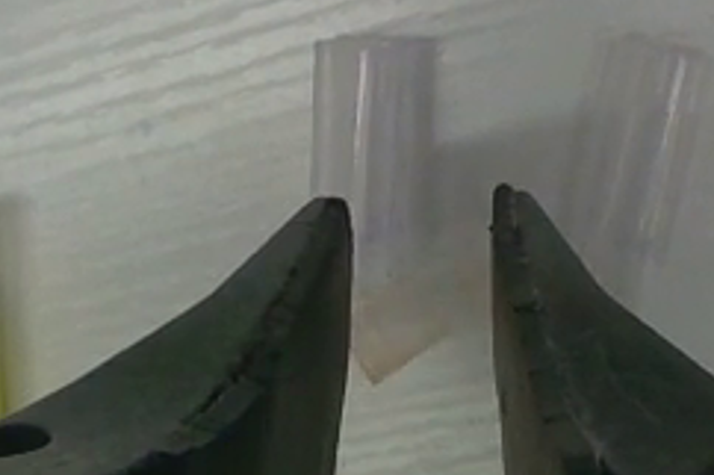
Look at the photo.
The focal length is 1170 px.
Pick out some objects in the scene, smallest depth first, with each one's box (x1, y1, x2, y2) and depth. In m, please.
1. clear plastic tube: [561, 35, 711, 304], 0.164 m
2. clear plastic tube: [310, 35, 446, 378], 0.169 m

